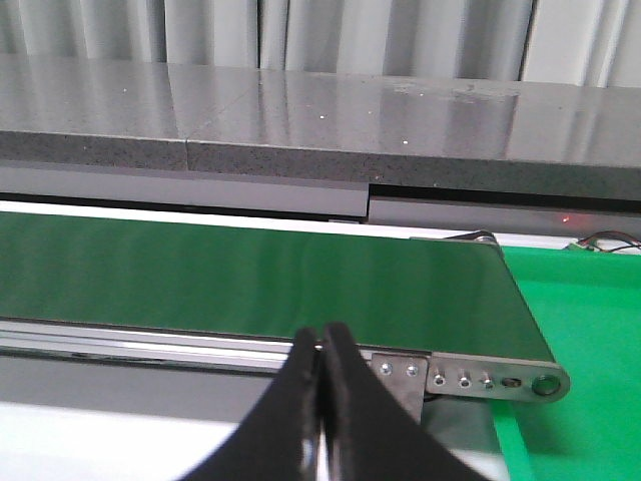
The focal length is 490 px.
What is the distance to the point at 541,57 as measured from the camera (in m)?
1.105

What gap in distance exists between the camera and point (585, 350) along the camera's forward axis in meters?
0.410

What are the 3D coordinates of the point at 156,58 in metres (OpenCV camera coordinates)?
(-0.395, -0.418, 1.221)

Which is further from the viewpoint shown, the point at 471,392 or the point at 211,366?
the point at 211,366

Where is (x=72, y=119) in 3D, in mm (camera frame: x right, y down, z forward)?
(-323, -144, 657)

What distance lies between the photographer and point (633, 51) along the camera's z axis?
108.1cm

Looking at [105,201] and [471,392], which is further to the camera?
[105,201]

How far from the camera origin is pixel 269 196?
626 millimetres

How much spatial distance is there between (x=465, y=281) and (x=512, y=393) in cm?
9.8

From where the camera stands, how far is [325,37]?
1.186 m

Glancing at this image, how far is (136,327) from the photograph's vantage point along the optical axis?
0.309 metres

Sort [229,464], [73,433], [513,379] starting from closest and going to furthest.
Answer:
[229,464] → [513,379] → [73,433]

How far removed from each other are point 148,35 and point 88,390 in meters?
1.037

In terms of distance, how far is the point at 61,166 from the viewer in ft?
2.054

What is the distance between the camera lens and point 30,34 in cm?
121.5

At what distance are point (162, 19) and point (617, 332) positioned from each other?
3.790 ft

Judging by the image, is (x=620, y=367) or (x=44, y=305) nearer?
(x=44, y=305)

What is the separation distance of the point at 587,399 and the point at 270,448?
14.38 inches

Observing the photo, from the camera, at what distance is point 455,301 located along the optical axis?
1.145ft

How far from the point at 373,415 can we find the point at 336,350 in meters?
0.023

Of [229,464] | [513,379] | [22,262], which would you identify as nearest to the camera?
[229,464]

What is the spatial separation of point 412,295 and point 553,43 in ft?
3.189

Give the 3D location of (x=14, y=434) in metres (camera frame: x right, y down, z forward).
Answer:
(-0.194, 0.132, 0.318)
